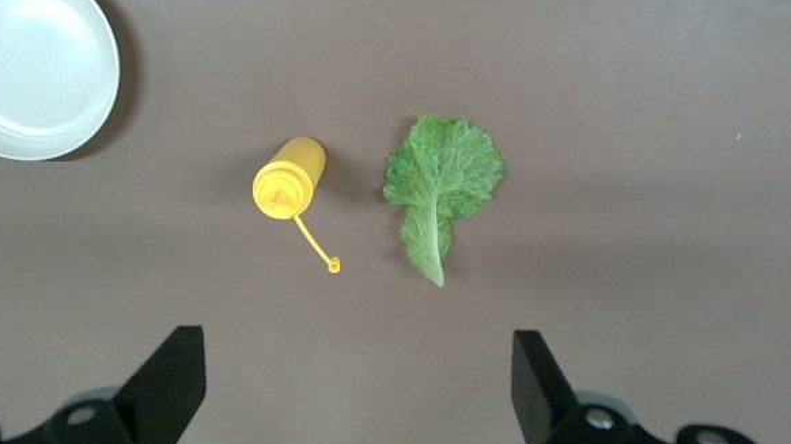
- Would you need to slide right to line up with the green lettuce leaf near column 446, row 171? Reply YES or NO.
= YES
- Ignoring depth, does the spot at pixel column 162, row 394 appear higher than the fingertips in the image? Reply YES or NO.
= NO
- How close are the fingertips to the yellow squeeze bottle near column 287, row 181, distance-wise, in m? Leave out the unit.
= 0.257
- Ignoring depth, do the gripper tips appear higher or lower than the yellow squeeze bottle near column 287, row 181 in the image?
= lower
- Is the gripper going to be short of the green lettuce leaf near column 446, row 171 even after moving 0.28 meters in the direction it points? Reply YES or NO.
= YES
